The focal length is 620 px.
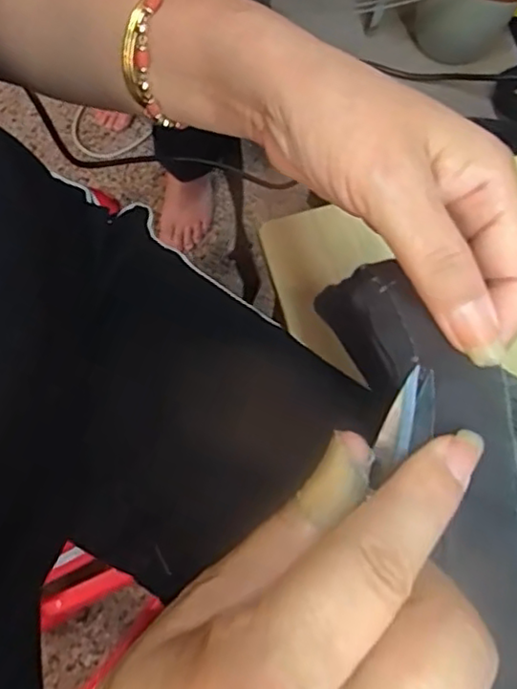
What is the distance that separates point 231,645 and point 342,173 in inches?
5.08

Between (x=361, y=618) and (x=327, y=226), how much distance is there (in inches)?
9.50

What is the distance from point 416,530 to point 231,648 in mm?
52

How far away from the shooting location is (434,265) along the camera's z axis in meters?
0.19

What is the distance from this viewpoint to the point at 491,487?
20.2cm

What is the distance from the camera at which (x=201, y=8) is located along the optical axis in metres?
0.23

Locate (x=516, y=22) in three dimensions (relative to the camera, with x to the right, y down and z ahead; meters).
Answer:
(0.256, -0.321, 0.568)

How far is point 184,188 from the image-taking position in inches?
44.29

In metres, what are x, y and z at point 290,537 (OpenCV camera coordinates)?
(0.008, 0.048, 0.187)

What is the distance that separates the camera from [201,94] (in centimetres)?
24.2

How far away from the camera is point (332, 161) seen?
19.5 cm

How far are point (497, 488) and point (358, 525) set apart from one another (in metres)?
0.05

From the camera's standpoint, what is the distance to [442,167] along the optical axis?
0.20m

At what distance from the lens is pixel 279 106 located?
0.20 metres

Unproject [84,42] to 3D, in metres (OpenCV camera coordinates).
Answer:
(-0.080, -0.139, 0.256)

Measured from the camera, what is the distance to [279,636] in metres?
0.16

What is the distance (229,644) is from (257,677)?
0.01 meters
